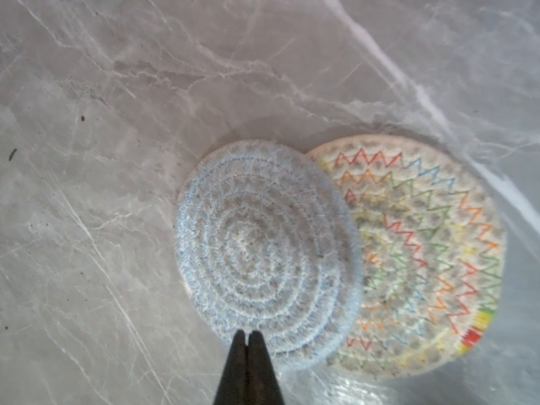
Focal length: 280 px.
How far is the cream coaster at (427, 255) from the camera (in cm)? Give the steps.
Real size ≈ 10.2 cm
Edges: (401, 137), (422, 373)
Size in pixels = √((422 - 401)² + (373 - 137)²) = 237 px
Depth = focal length × real size / size in pixels = 280 × 10.2 / 237 = 12.1 cm
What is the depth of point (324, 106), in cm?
13.3
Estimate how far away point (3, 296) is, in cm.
23.5
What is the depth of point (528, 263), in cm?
11.1
